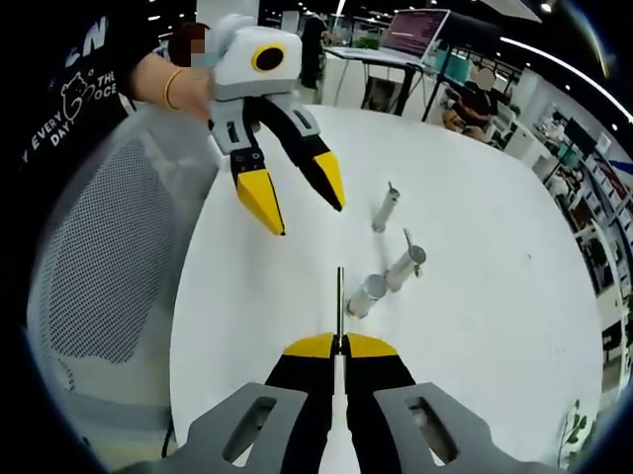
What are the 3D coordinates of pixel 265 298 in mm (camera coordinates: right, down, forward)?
(-64, 57, 198)

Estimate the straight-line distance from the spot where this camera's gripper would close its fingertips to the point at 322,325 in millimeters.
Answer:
69

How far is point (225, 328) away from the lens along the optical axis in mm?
174

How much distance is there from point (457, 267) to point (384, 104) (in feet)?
7.488

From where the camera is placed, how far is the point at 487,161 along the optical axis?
0.471 metres

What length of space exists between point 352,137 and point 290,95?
0.255 meters

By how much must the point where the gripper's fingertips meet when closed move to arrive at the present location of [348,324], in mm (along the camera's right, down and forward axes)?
(15, 19, 68)

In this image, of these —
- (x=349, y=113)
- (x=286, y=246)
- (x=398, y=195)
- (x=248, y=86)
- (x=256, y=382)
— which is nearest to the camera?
(x=248, y=86)

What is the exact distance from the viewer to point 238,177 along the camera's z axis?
0.411ft

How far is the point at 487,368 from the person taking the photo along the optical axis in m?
0.168

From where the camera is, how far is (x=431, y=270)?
0.786 feet

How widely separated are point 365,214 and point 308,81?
355.5 centimetres

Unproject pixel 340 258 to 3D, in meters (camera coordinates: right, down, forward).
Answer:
(0.013, 0.019, 0.234)

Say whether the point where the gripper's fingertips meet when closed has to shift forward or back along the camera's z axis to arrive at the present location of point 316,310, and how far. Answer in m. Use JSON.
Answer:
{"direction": "forward", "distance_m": 0.073}

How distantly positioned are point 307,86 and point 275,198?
3.649 m

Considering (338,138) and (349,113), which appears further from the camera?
(349,113)

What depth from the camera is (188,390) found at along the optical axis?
0.426 ft

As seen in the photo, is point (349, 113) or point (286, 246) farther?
point (349, 113)

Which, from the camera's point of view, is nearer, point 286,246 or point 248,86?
point 248,86

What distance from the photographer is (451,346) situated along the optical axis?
187mm

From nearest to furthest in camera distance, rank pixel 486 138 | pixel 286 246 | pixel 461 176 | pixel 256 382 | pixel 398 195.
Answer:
pixel 256 382, pixel 398 195, pixel 286 246, pixel 461 176, pixel 486 138

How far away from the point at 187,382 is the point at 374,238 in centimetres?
26.9

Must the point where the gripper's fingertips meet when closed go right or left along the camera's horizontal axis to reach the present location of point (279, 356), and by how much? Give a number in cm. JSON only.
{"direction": "left", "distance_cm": 5.0}

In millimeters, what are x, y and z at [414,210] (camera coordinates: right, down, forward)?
(127, -46, 292)

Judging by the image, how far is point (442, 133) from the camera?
50.6cm

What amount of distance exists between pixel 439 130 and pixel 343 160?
1.355 feet

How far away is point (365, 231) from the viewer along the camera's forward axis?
0.259 metres
